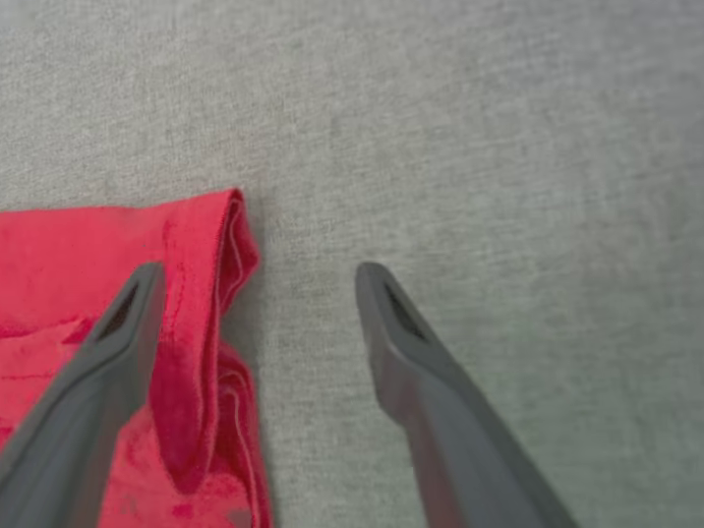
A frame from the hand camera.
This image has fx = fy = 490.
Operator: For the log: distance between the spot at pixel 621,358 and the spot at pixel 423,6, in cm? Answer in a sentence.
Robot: Between the spot at pixel 621,358 and the spot at pixel 423,6, the distance is 10.7cm.
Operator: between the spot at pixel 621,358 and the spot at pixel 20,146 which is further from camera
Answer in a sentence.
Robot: Checking the spot at pixel 621,358 against the spot at pixel 20,146, the farther from the camera turns out to be the spot at pixel 20,146.
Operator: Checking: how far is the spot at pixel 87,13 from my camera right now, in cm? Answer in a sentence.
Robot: The estimated depth of the spot at pixel 87,13 from the camera is 17.9cm.
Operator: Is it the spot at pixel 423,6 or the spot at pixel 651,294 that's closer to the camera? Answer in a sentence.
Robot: Between the spot at pixel 423,6 and the spot at pixel 651,294, the one closer to the camera is the spot at pixel 651,294.
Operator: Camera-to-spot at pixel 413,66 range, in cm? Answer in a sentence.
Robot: Seen from the camera, the spot at pixel 413,66 lies at a depth of 14.2cm.
